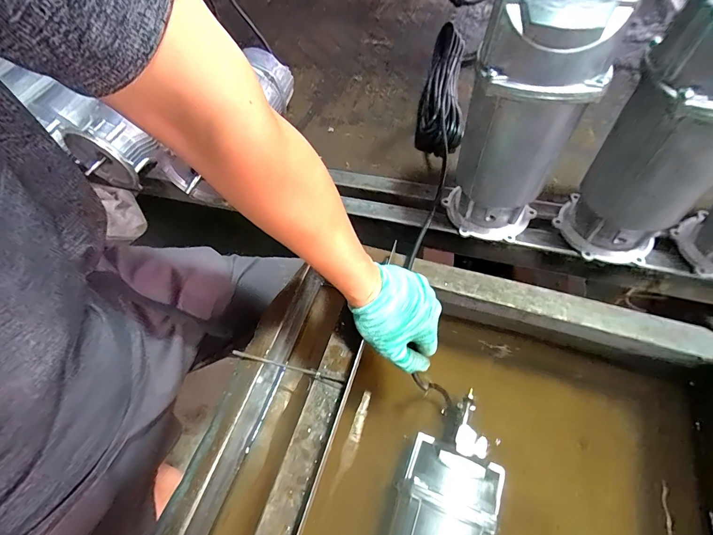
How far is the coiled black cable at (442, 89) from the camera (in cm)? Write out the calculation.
Edge pixels: (451, 22), (436, 156)
Real size ≈ 27.1 cm
Apparent size = sqrt((451 - 436)^2 + (156 - 22)^2) = 135 px
Focal length ≈ 350 px
Depth = focal length * real size / apparent size = 350 * 27.1 / 135 = 70.3 cm
